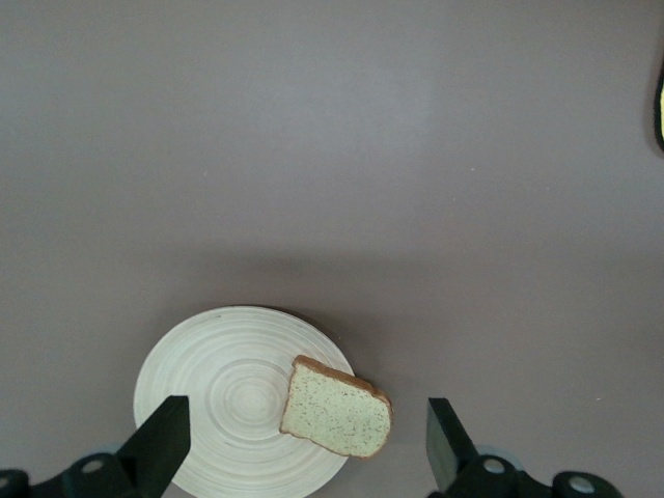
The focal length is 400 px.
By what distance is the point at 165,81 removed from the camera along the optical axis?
482mm

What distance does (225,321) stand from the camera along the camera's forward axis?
20.36 inches

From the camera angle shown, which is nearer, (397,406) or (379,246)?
(379,246)

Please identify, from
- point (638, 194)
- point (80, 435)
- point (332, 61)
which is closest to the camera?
point (332, 61)

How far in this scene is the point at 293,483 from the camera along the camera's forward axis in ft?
1.856

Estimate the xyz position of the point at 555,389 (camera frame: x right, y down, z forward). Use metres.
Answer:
(0.316, 0.195, 0.572)

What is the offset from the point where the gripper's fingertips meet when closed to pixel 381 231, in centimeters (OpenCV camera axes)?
(7.0, -9.0, 36.0)

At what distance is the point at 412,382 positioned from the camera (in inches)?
22.37

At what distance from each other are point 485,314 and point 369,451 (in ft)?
0.779

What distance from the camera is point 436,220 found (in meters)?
0.522

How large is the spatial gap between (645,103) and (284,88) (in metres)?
0.448

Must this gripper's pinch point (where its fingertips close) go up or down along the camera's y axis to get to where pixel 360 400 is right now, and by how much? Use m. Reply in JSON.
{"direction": "down", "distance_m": 0.123}

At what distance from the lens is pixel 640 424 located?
0.587 metres

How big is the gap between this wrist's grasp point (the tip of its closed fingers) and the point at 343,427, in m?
0.392

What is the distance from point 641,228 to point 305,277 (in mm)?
448

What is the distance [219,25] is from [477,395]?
0.592 m

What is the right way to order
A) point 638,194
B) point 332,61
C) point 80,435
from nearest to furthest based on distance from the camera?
1. point 332,61
2. point 638,194
3. point 80,435

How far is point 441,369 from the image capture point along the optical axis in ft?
1.852

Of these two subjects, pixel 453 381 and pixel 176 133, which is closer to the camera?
pixel 176 133

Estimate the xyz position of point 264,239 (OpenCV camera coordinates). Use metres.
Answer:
(-0.093, -0.019, 0.524)

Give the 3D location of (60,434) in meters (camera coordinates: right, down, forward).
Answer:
(-0.395, 0.260, 0.574)

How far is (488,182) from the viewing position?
0.513 m

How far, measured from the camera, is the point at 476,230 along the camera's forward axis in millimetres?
525

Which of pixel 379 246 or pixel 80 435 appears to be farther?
pixel 80 435

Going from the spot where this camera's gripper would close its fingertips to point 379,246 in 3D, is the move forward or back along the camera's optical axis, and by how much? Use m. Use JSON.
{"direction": "forward", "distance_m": 0.364}

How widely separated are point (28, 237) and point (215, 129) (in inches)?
11.15

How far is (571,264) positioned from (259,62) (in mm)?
476
